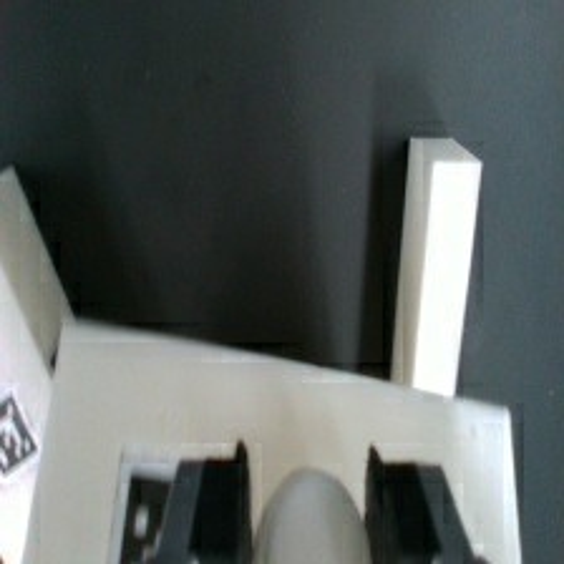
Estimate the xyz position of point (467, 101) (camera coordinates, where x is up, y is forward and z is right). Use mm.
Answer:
(47, 190, 86)

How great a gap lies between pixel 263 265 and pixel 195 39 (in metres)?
0.069

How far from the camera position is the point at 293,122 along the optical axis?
189mm

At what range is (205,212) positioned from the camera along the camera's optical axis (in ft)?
0.648

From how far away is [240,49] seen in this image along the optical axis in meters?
0.182

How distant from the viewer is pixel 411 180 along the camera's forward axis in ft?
0.624

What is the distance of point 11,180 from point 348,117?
160mm

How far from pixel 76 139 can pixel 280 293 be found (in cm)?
10.6

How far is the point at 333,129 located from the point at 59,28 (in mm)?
126

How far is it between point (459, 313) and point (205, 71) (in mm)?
132

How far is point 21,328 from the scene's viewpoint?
176 millimetres

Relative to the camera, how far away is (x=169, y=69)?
0.183m

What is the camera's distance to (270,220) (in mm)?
199

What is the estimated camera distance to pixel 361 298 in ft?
0.689

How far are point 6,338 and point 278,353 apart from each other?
12.6 cm

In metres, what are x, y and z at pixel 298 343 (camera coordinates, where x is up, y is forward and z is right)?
(-0.020, 0.215, 0.007)

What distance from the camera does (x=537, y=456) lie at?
0.235m

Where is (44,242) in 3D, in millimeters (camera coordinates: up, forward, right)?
(10, 197, -120)

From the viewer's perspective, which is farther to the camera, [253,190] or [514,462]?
[514,462]

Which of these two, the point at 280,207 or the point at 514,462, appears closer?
the point at 280,207
